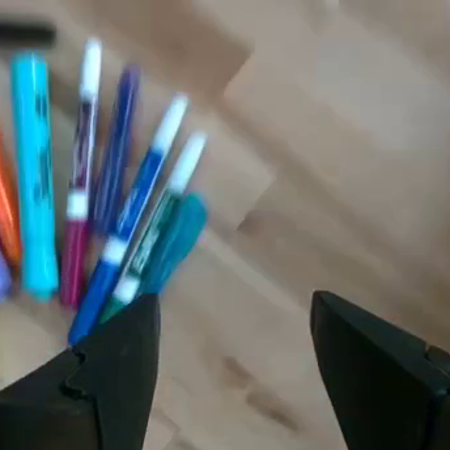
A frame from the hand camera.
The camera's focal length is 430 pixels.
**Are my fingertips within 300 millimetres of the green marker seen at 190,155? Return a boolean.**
true

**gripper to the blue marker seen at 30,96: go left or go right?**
left

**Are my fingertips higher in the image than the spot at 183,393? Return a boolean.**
true

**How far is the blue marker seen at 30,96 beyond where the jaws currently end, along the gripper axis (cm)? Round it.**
13 centimetres

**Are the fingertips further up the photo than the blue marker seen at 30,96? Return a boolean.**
false

